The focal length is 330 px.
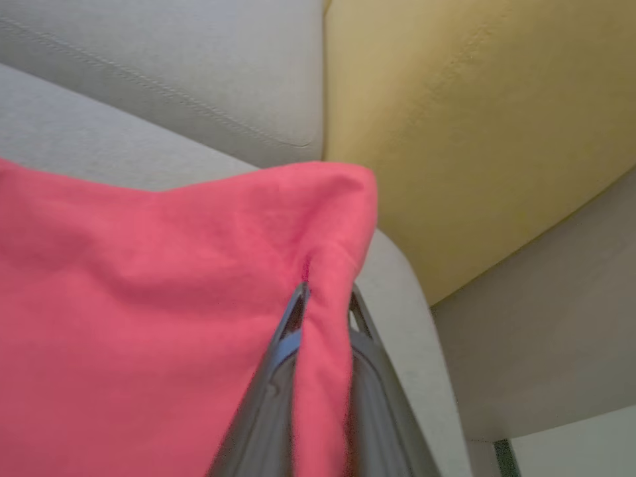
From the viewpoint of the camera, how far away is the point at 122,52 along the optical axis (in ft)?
1.19

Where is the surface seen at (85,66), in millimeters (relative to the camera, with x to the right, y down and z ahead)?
(-242, -179, 346)

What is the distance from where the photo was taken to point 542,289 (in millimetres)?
442

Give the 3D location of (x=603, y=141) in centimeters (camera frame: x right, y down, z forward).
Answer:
(31.7, -10.8, 35.6)

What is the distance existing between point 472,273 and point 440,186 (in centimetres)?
19.2

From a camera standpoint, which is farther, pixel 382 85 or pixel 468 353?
pixel 468 353

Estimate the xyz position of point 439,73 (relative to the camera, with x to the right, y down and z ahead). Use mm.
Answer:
(125, -169, 344)

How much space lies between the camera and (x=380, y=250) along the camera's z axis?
0.34 metres

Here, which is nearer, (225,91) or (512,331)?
(225,91)

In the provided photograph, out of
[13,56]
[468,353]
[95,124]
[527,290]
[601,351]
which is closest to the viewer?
[95,124]

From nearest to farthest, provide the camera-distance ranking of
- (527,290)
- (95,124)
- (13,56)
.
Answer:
(95,124) < (13,56) < (527,290)

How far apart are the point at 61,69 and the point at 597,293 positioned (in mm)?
652

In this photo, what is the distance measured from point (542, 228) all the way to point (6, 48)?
661 mm

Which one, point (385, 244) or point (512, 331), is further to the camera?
point (512, 331)

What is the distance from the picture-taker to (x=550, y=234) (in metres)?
0.46

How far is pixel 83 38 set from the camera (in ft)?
1.14

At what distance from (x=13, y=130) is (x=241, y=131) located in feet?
0.78

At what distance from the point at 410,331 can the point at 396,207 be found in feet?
0.68

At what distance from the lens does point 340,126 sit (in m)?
0.49

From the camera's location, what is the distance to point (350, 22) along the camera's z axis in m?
0.69

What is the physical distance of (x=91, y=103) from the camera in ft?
0.86

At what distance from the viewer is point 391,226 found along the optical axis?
453mm

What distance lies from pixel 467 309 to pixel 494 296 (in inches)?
2.10
